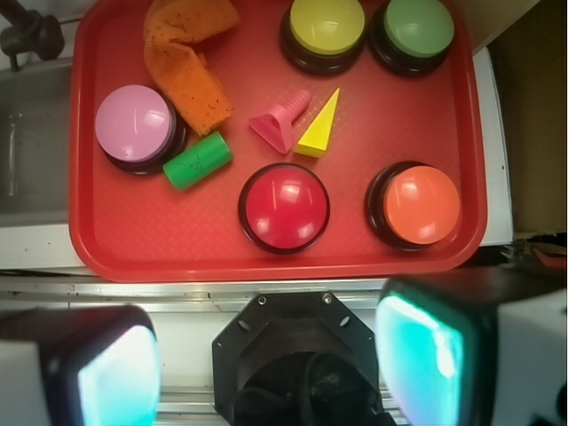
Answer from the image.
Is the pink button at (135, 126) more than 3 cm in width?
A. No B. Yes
B
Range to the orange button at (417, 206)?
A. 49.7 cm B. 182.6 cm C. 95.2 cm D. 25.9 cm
D
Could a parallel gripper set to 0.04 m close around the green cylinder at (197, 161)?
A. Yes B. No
A
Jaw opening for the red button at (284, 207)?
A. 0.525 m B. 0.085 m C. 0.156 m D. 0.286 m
B
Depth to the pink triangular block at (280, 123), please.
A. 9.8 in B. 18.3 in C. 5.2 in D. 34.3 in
A
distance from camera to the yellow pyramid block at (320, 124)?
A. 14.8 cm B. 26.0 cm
B
